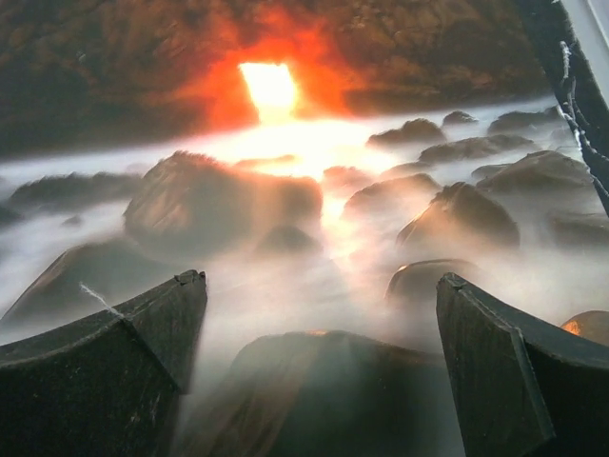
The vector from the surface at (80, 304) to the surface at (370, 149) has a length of 13.0 centimetres.
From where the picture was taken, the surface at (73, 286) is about 15.1 centimetres away.
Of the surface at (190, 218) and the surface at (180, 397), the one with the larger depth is the surface at (190, 218).
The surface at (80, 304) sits 14.9 centimetres from the camera.
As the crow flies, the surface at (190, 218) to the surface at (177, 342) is 5.4 centimetres.
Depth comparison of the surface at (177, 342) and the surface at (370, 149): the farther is the surface at (370, 149).
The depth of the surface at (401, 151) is 19.0 centimetres.
